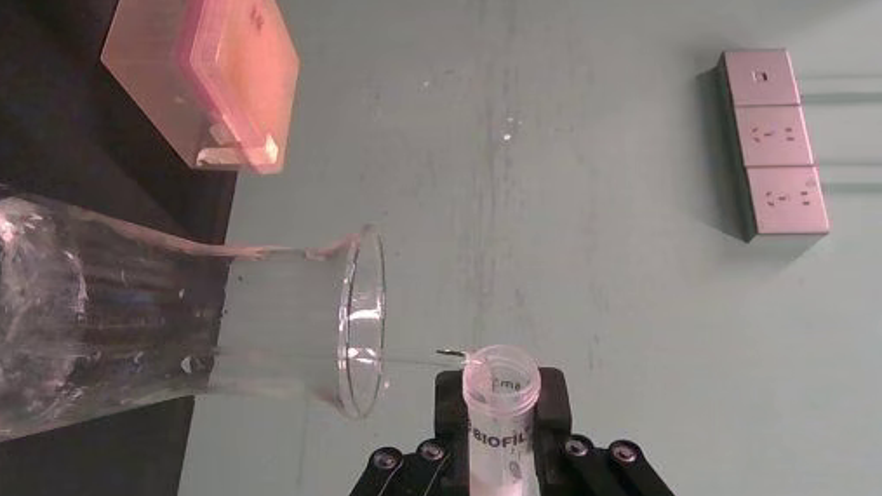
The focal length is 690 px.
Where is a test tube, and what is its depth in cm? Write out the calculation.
Location: (500, 375)
Opposite edges: (470, 436), (531, 436)
Span in pixels = 531 - 470 = 61 px
True span ~ 1.3 cm
Depth = focal length * true span / span in pixels = 690 * 1.3 / 61 = 14.7 cm
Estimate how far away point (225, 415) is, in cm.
74.6
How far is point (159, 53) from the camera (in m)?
0.309
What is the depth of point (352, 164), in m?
0.866
